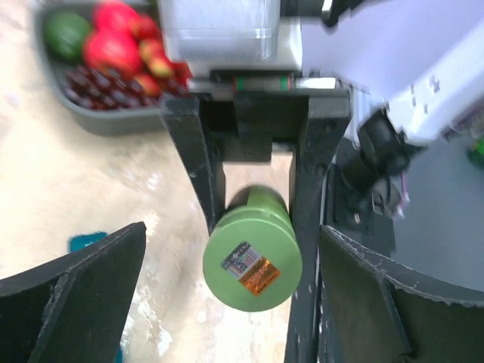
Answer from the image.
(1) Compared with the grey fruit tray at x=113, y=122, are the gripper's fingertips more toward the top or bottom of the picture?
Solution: bottom
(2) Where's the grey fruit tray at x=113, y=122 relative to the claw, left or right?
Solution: left
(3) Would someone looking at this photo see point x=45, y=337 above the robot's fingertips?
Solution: no
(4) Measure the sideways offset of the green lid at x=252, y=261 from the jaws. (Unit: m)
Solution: 0.011 right
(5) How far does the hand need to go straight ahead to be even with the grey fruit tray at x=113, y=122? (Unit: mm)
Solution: 239
